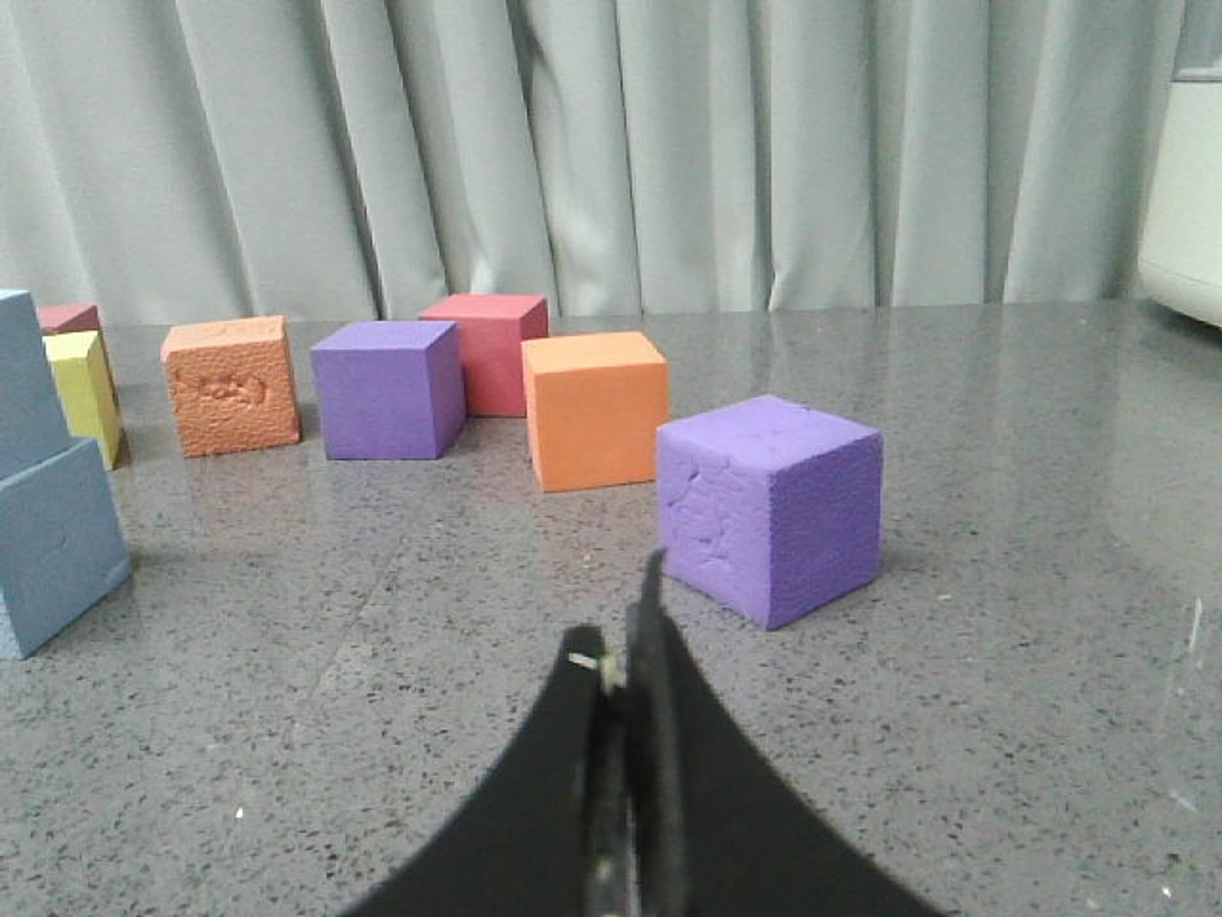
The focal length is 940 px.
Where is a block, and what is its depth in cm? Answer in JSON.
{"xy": [596, 386], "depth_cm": 42.4}
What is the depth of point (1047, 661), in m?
0.297
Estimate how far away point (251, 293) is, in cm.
80.2
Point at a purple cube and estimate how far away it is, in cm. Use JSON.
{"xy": [770, 482], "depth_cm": 30.0}
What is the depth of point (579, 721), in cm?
8.8
